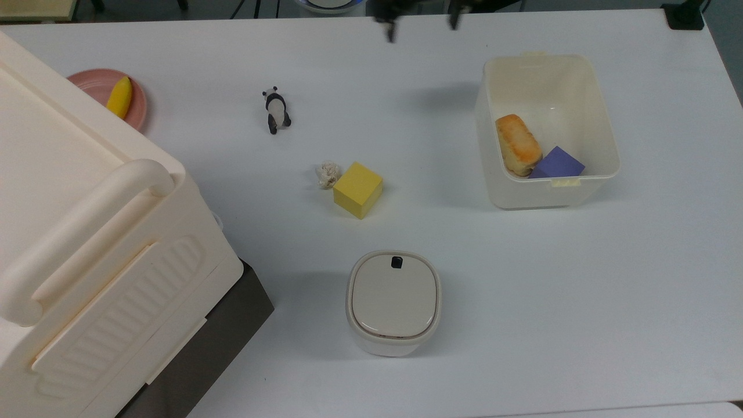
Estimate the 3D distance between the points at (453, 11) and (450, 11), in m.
0.012
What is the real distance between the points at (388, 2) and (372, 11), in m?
0.026
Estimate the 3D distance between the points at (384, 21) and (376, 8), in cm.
3.3
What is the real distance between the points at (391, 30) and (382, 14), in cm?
3.5
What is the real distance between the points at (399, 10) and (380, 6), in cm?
2.9
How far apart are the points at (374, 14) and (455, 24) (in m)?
0.127
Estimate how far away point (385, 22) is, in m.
0.678
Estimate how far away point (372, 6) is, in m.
0.661
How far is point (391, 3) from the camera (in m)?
0.669
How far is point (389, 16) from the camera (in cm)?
66.2
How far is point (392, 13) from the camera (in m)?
0.658
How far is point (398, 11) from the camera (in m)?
0.659
